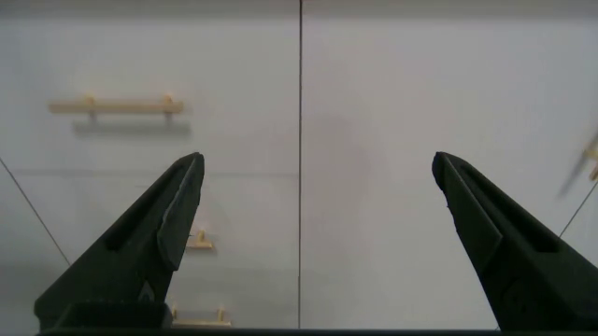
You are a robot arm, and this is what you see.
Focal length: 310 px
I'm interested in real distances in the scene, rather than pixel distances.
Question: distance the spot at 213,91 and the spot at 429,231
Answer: 410 mm

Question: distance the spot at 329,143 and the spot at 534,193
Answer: 337 mm

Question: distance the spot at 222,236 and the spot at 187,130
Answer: 204 mm

